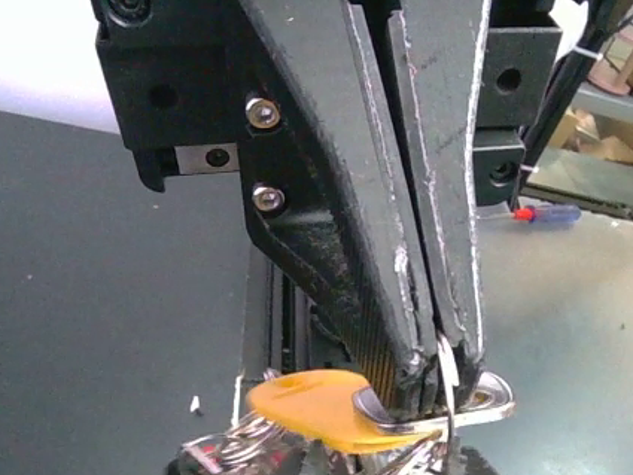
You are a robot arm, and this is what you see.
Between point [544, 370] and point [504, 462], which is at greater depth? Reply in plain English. point [544, 370]
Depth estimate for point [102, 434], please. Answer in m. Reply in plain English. 0.392 m or so.
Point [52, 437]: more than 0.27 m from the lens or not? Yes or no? Yes
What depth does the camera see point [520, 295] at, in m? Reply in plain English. 0.619 m.
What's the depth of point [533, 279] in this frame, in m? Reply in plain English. It's 0.648 m away.
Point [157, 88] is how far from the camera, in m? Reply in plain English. Roughly 0.130 m.
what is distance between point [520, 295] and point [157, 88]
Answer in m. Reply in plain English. I'd say 0.560 m.
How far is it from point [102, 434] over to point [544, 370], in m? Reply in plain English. roughly 0.388 m
